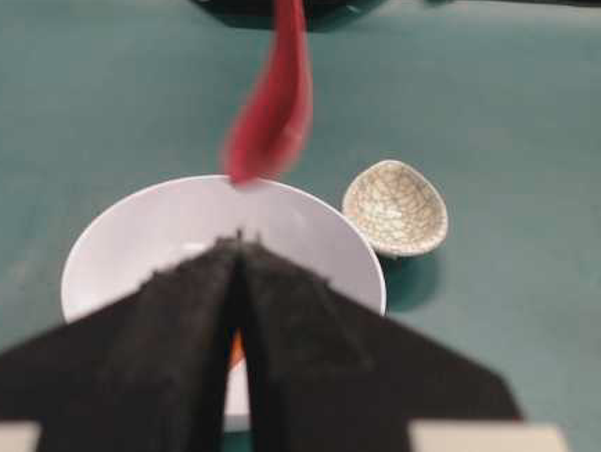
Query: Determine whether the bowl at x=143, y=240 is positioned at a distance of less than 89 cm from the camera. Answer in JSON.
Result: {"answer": true}
